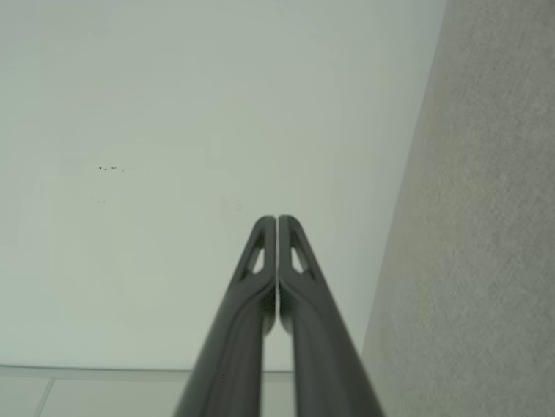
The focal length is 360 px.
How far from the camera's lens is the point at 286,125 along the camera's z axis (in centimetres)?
62.6

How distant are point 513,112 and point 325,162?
0.46 m

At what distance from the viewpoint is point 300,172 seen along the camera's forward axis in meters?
0.68

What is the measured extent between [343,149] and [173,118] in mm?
309

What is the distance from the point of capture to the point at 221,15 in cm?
52.8

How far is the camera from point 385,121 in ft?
2.02

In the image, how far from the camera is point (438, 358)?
31.1 centimetres

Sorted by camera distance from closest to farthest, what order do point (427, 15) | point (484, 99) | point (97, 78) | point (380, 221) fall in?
point (484, 99)
point (427, 15)
point (97, 78)
point (380, 221)

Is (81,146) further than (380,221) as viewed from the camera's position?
No

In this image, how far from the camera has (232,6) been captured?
521 millimetres

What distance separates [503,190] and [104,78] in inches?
23.76

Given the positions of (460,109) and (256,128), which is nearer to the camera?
(460,109)

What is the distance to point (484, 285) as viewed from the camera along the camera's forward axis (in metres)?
0.24

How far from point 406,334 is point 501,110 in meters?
0.26

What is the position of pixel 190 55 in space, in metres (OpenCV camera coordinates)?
(-0.140, -0.246, 0.565)

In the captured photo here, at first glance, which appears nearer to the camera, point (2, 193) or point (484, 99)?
point (484, 99)

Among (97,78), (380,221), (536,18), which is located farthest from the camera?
(380,221)

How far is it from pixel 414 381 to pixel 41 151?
2.176 feet

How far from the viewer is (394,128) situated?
62.4cm

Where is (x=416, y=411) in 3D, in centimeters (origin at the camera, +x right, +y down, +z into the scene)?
(14.0, 20.4, 35.8)

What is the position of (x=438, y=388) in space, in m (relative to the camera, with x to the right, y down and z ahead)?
(0.140, 0.157, 0.311)

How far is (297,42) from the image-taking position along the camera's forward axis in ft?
1.80

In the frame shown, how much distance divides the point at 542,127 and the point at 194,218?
0.57 meters
